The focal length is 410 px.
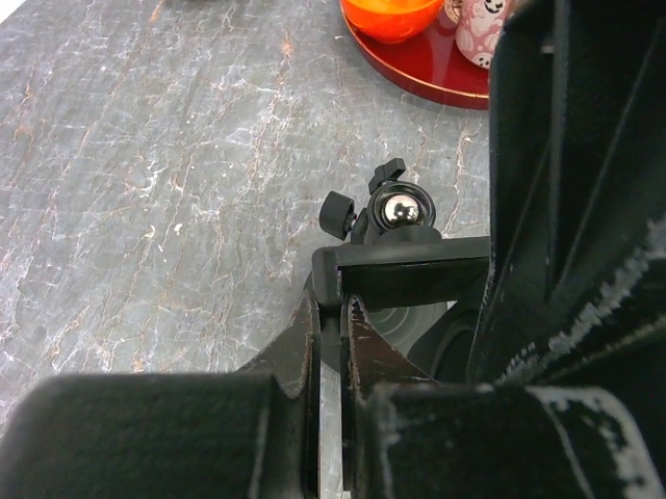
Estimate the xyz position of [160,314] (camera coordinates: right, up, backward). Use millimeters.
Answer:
(-144, -51, -328)

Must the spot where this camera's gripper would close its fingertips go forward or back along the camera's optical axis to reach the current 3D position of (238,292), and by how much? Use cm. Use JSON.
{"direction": "forward", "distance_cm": 18.4}

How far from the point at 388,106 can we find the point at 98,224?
29.2 centimetres

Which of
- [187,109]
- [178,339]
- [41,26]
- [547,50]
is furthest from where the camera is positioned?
[41,26]

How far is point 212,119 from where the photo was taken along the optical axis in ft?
1.32

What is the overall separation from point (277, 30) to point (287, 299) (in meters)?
0.31

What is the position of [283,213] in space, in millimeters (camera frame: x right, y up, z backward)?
(-49, 33, -359)

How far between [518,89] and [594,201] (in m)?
0.03

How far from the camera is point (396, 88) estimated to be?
0.41m

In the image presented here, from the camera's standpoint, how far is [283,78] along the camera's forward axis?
0.42m

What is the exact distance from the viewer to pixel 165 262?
34.6 cm

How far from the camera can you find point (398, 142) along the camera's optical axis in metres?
0.38

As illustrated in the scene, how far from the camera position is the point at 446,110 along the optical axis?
39.5 cm

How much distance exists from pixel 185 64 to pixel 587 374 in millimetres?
477

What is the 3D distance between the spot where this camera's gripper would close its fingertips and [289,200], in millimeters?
228

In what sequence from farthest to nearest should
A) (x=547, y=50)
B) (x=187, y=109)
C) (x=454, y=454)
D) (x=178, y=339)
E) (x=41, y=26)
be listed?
(x=41, y=26) → (x=187, y=109) → (x=178, y=339) → (x=547, y=50) → (x=454, y=454)

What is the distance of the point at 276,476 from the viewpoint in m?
0.04

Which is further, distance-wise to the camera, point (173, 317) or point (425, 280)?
point (173, 317)

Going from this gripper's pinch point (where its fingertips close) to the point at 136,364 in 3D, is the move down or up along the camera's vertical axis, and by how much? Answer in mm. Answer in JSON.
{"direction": "down", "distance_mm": 69}

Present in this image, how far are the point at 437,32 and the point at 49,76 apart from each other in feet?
1.38

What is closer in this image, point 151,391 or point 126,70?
point 151,391

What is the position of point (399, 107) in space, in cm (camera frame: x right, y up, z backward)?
(5.9, 14.1, -39.8)

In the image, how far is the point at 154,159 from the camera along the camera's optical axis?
1.273ft

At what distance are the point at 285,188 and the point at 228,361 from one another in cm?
15.6

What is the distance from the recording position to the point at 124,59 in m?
0.44

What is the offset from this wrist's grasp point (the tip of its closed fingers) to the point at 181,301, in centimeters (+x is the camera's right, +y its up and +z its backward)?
(-12.7, -2.3, -18.3)

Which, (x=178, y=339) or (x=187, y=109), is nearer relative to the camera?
(x=178, y=339)
